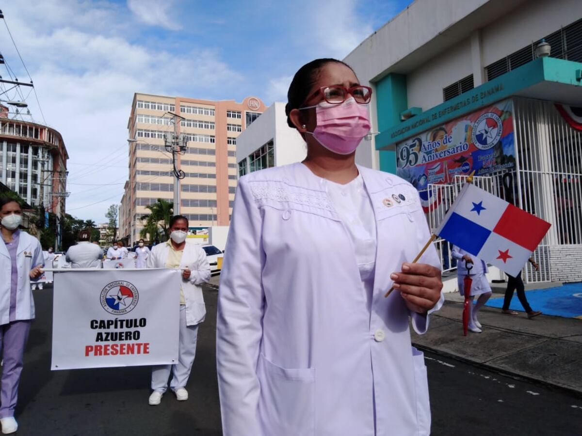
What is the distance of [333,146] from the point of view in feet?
5.38

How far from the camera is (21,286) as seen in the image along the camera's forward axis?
415cm

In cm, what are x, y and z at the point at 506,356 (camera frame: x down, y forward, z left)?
(177, 543, -274)

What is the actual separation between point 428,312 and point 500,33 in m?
14.5

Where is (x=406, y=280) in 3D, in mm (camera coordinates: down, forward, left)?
(196, 1341, -364)

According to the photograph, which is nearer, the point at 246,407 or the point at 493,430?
the point at 246,407

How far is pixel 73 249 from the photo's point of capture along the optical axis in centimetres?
779

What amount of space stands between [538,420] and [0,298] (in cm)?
492

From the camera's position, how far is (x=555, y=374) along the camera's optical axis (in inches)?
184

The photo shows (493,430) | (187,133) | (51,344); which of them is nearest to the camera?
(493,430)

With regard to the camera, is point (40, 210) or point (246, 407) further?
point (40, 210)

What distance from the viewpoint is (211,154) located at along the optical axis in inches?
2864

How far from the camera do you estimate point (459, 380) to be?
4.81 meters

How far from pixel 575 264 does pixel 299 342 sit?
38.6 feet

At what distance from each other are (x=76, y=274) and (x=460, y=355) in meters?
4.93

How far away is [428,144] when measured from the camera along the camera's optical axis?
1408cm

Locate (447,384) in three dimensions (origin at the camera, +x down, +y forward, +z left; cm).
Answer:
(183, 466, -172)

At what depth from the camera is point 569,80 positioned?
390 inches

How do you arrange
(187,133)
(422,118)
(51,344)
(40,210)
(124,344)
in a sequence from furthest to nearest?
1. (187,133)
2. (40,210)
3. (422,118)
4. (51,344)
5. (124,344)

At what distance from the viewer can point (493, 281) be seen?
11.1 m

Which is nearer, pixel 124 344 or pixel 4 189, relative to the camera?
pixel 124 344

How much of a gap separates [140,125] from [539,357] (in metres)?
75.6

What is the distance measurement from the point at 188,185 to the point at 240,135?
40320 millimetres
